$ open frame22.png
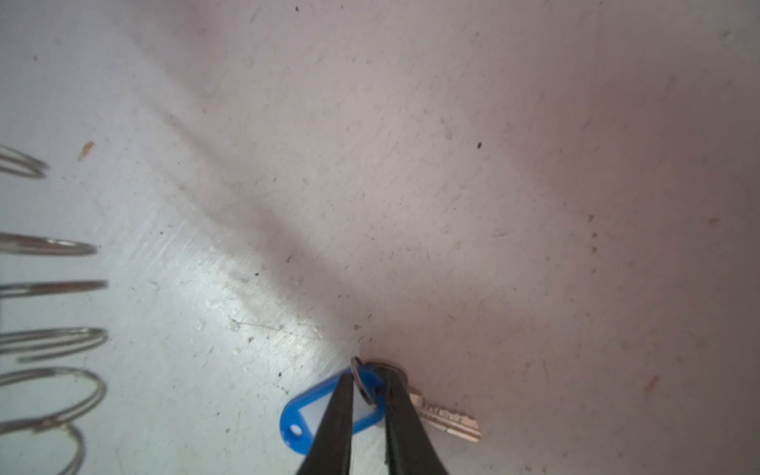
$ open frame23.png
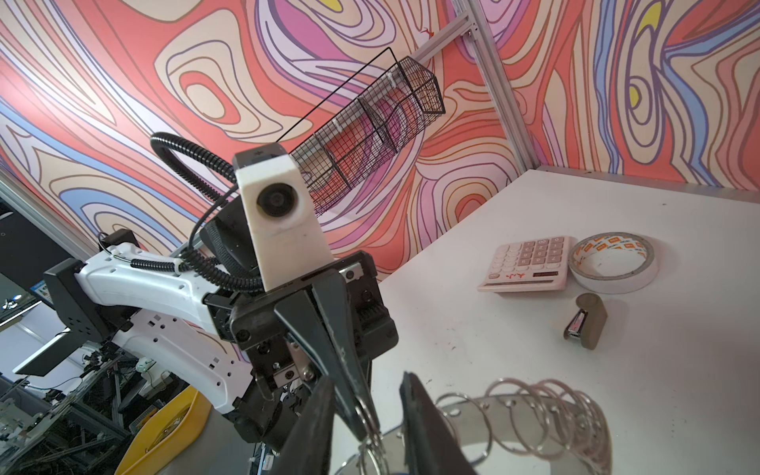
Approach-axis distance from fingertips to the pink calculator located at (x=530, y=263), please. About 31.1 cm
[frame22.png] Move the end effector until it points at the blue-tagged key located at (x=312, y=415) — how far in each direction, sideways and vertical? Left by 2.1 cm, down by 2.4 cm
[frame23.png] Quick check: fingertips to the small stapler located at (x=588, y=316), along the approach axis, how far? About 18.4 cm
